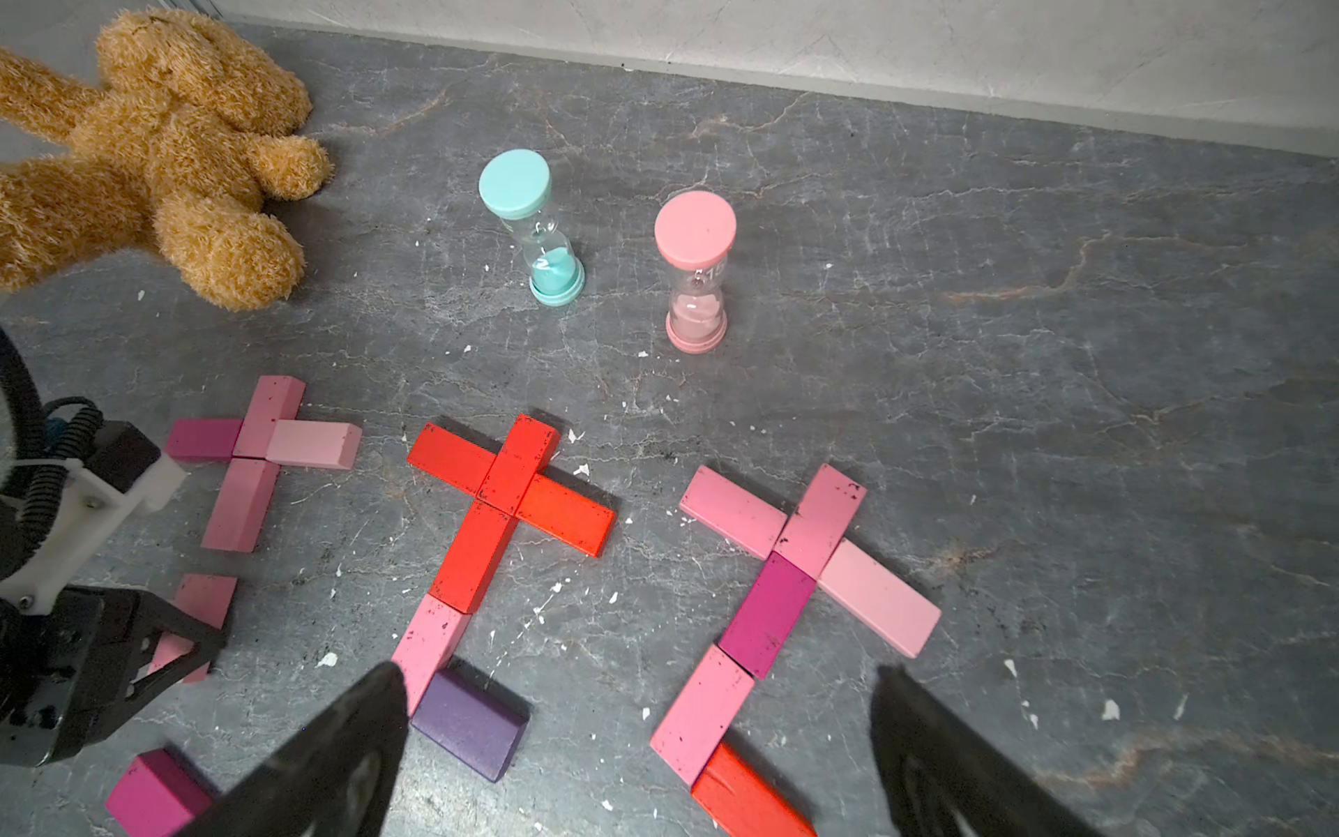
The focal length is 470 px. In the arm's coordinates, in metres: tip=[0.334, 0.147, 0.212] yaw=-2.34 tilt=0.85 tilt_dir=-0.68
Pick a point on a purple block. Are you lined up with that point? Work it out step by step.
Purple block: pixel (764, 620)
Spot straight below the gripper: (683, 644)
Offset right in the image ~ 0.047 m
Offset up in the image ~ 0.012 m
Image right, in the arm's axes = (cos(yaw), sin(yaw)) = (cos(-2.34), sin(-2.34)) = (-0.696, -0.718)
Image up, in the arm's axes = (-sin(yaw), cos(yaw)) = (0.718, -0.696)
Move = offset right * image right + offset up * image up = 0.047 * (-0.696, -0.718) + 0.012 * (0.718, -0.696) = (-0.024, -0.042) m
Goal = tip + move = (0.334, 0.147) + (-0.024, -0.042) = (0.310, 0.105) m
Distance to move = sqrt((-0.024)**2 + (-0.042)**2) = 0.048 m
Lined up (within 0.02 m)? 0.048 >= 0.02, so no
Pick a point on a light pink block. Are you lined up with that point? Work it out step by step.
Light pink block: pixel (858, 579)
Spot straight below the gripper: (683, 644)
Offset right in the image ~ 0.100 m
Offset up in the image ~ 0.032 m
Image right, in the arm's axes = (cos(yaw), sin(yaw)) = (cos(-2.34), sin(-2.34)) = (-0.696, -0.718)
Image up, in the arm's axes = (-sin(yaw), cos(yaw)) = (0.718, -0.696)
Move = offset right * image right + offset up * image up = 0.100 * (-0.696, -0.718) + 0.032 * (0.718, -0.696) = (-0.047, -0.094) m
Goal = tip + move = (0.334, 0.147) + (-0.047, -0.094) = (0.287, 0.053) m
Distance to move = sqrt((-0.047)**2 + (-0.094)**2) = 0.105 m
Lined up (within 0.02 m)? 0.105 >= 0.02, so no
